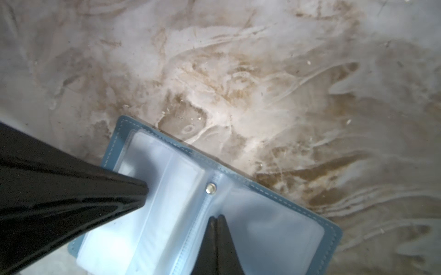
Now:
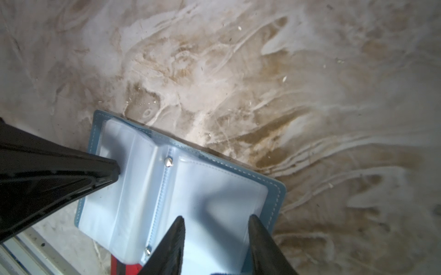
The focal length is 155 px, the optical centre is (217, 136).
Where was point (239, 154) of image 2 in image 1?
[292, 189]
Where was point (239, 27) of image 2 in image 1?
[308, 62]
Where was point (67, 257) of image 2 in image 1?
out of view
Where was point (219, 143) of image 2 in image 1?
[271, 174]
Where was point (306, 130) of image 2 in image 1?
[364, 174]
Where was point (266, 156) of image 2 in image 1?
[321, 194]
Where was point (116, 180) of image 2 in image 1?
[143, 205]
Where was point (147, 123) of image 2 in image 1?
[187, 140]
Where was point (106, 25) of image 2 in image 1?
[150, 21]
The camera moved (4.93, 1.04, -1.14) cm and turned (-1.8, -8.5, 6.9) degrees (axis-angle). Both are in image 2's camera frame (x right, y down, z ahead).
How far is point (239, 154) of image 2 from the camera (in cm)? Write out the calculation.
Same point in image 1: (292, 189)
Lens distortion: small
Without the rotation = (292, 189) rotated by (1.8, 8.5, -6.9) degrees = (328, 177)
Parallax in x = 328 - 239 = 89 px
Pixels from centre = 328 - 217 = 111 px
Depth = (focal length × move right - pixels from centre × move ahead) / parallax = (155 × 4.93 - 111 × (-1.14)) / 89 = (764.15 - (-126.54)) / 89 = 890.69 / 89 = 10.0 cm
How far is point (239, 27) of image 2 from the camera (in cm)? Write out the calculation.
Same point in image 1: (308, 62)
Lens distortion: small, but non-square pixels can throw off triangulation
Estimated depth ≈ 9.5 cm
